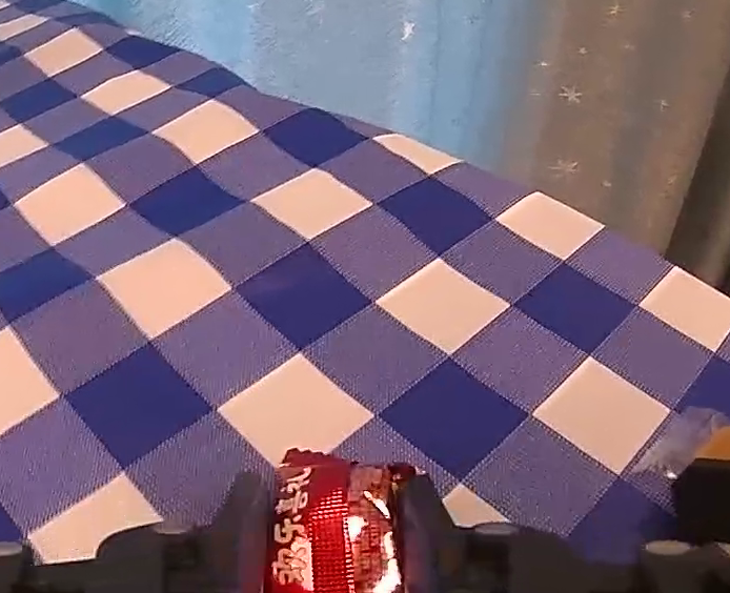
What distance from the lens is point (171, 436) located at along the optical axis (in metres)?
0.182

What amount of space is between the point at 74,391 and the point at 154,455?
0.096 ft

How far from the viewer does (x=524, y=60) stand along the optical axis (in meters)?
0.942

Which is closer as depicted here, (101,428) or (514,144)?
(101,428)

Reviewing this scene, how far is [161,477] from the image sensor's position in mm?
173

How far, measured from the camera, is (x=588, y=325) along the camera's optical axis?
218mm

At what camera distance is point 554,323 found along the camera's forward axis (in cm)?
21.8

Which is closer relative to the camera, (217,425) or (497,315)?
(217,425)

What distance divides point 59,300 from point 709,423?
0.593ft

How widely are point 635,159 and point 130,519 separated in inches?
39.75

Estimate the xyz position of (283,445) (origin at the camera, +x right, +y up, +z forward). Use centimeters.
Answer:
(-1.9, -3.5, 18.3)

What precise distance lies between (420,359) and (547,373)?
0.112 feet

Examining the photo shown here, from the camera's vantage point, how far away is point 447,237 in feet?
0.791

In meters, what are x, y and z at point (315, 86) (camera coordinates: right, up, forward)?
(-0.046, 0.197, 0.720)

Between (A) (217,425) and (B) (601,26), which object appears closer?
(A) (217,425)

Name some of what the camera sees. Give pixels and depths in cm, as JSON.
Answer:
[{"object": "blue-and-white checked tablecloth", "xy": [107, 293], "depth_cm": 21.2}, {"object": "small red foil snack packet", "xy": [336, 553], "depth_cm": 14.1}, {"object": "candy", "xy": [726, 445], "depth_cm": 16.2}]

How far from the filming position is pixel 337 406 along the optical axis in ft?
0.633

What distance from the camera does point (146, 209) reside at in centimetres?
23.9
